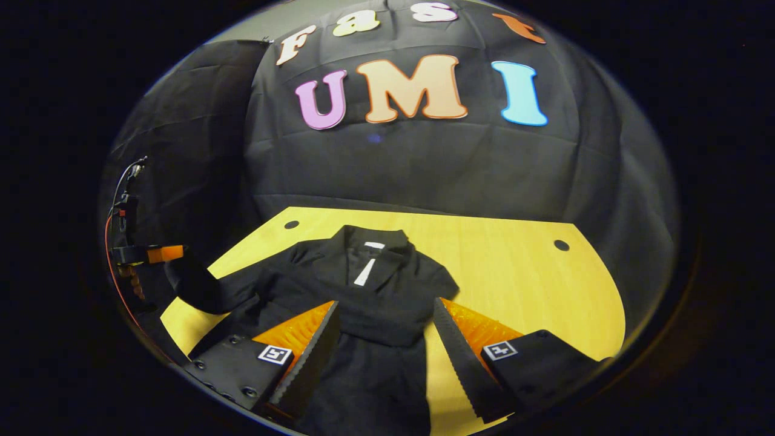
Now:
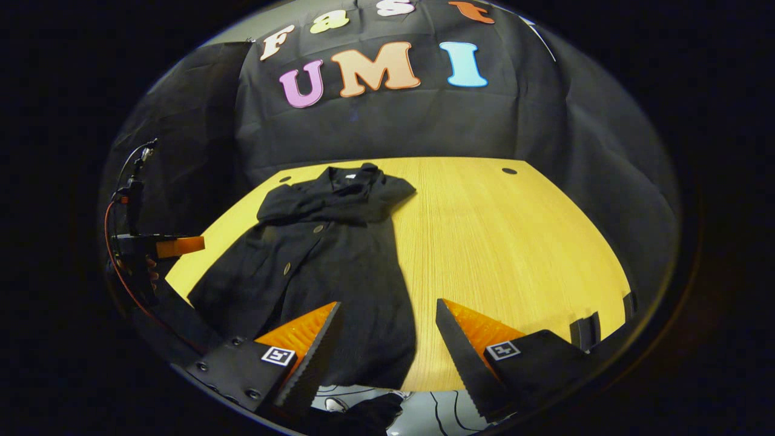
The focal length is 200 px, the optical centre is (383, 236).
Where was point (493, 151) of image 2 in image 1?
[543, 211]
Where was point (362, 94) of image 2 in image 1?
[393, 121]
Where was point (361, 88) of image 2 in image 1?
[392, 113]
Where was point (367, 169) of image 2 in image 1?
[396, 249]
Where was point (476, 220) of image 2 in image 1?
hidden
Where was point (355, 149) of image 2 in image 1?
[381, 192]
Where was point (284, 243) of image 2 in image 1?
hidden
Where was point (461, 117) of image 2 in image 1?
[514, 164]
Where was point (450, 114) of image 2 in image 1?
[502, 160]
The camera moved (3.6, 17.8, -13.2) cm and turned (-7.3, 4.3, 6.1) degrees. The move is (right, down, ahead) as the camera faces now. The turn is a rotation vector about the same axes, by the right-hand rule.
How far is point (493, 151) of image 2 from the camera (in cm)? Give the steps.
Match in image 1: (543, 211)
Lens distortion: too large to triangulate
Depth ≈ 68.0 cm
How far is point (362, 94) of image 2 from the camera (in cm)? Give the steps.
Match in image 1: (393, 121)
Lens distortion: too large to triangulate
Depth ≈ 66.0 cm
